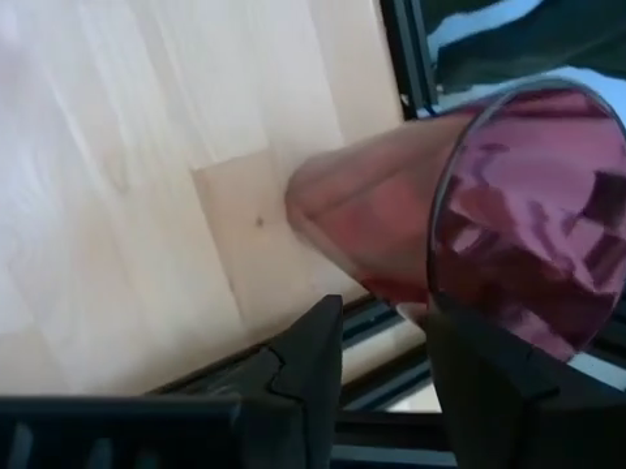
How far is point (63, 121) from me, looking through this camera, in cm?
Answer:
I'd estimate 21.3 cm.
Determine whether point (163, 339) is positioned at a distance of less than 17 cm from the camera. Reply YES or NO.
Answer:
NO
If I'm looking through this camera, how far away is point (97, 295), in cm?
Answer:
That's 23.0 cm.
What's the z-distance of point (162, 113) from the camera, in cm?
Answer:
Roughly 23.0 cm from the viewpoint.
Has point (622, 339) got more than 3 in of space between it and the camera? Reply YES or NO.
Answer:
YES
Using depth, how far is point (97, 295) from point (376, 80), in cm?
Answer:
Looks like 21.2 cm.
